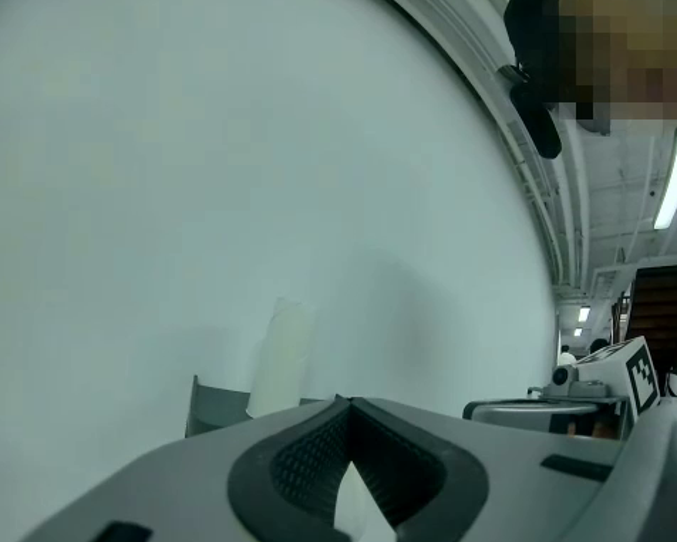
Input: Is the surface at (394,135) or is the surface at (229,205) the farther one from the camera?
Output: surface at (394,135)
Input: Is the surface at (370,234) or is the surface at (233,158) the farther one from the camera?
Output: surface at (370,234)
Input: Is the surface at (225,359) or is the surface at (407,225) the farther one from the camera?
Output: surface at (407,225)
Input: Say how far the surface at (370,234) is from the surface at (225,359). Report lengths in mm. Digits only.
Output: 254
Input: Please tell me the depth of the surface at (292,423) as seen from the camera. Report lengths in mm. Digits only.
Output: 71
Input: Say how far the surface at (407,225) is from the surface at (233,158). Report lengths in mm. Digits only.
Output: 293
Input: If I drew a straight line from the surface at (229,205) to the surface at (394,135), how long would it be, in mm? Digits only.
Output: 361
